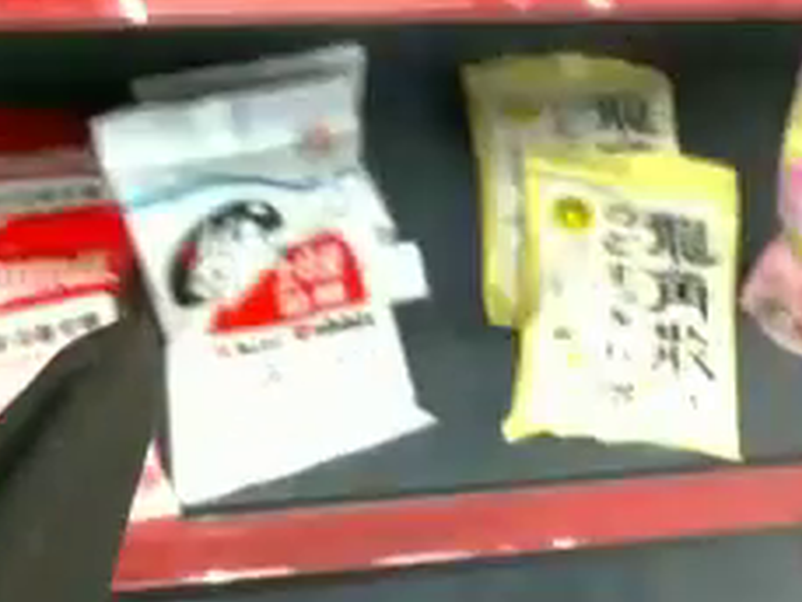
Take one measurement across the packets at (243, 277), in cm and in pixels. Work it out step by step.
True size ≈ 13.6 cm
Opposite edges: (154, 297), (400, 243)
Size in the image = √((400 - 154)² + (297 - 243)²) = 252 px
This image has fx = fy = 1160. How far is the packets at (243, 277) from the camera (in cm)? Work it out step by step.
Distance = focal length × true size / size in the image = 1160 × 13.6 / 252 = 62.6 cm
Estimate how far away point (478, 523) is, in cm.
64.5
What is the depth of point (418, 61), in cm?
72.4
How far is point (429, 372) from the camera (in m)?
0.649
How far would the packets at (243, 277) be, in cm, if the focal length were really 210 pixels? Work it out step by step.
Distance = focal length × true size / size in the image = 210 × 13.6 / 252 = 11.3 cm
